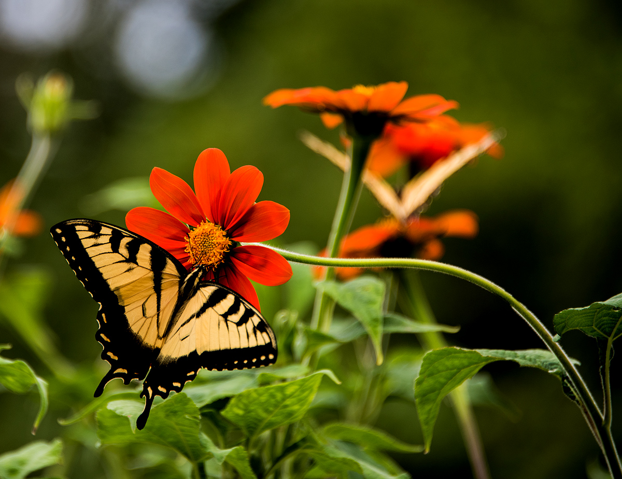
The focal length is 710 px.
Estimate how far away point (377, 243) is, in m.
0.375
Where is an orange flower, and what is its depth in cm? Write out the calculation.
Position in the image: (363, 106)
Edges: (264, 102), (456, 108)
Span in pixels = sqrt((456 - 264)^2 + (108 - 102)^2) = 192 px
Actual span ≈ 8.2 cm
Distance from the camera = focal length * actual span / span in pixels = 710 * 8.2 / 192 = 30.3 cm
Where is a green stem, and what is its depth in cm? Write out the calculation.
Position in the image: (341, 224)
Edges: (316, 328), (361, 138)
Span in pixels = sqrt((361 - 316)^2 + (328 - 138)^2) = 195 px
Actual span ≈ 8.3 cm
Distance from the camera = focal length * actual span / span in pixels = 710 * 8.3 / 195 = 30.2 cm
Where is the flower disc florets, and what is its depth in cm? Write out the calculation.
Position in the image: (208, 244)
Edges: (205, 221), (210, 268)
Span in pixels = sqrt((210 - 205)^2 + (268 - 221)^2) = 47 px
Actual span ≈ 1.8 cm
Distance from the camera = focal length * actual span / span in pixels = 710 * 1.8 / 47 = 27.2 cm
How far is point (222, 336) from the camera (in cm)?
27.8
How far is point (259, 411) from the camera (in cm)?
26.1
